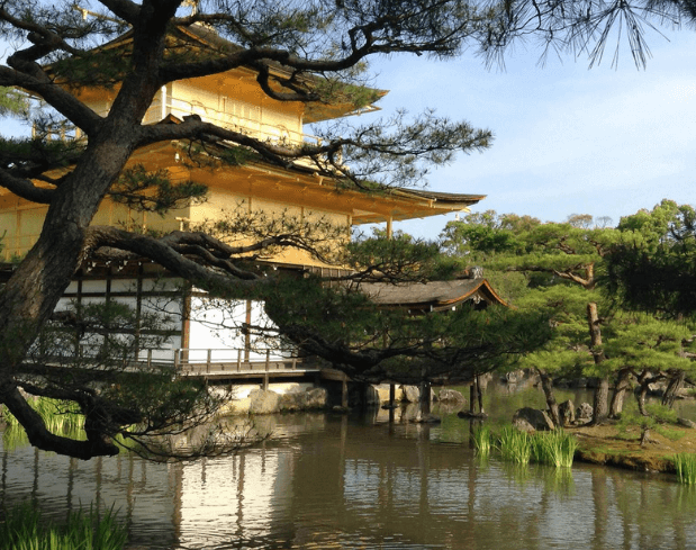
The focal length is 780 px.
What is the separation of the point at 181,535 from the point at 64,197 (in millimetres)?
3912

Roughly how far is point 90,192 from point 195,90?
12947 mm

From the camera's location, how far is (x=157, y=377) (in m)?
4.63

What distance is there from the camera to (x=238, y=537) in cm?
727

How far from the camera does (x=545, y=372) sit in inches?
524

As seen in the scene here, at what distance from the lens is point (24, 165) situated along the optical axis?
236 inches

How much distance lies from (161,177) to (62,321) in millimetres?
1596

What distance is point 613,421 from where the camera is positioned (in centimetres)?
1345

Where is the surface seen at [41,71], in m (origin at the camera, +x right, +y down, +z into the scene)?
(-1.96, -1.30, 5.08)

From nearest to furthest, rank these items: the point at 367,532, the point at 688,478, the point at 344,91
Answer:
the point at 344,91 < the point at 367,532 < the point at 688,478

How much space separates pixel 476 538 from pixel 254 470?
384cm

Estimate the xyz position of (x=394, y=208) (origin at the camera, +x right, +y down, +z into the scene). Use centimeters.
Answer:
(106, -151, 1798)

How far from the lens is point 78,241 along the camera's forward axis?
14.6 feet

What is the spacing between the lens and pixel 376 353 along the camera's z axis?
4441mm

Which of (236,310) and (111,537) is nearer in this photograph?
(111,537)

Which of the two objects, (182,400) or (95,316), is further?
(95,316)

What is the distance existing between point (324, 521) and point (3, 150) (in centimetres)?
465

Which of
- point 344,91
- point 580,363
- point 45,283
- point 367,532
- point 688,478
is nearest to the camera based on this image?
point 45,283

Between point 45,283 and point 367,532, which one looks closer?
point 45,283

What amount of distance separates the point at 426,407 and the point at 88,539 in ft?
37.9

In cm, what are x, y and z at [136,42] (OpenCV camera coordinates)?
(-128, -141, 479)

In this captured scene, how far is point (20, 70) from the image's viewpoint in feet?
16.9

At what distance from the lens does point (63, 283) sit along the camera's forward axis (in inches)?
175
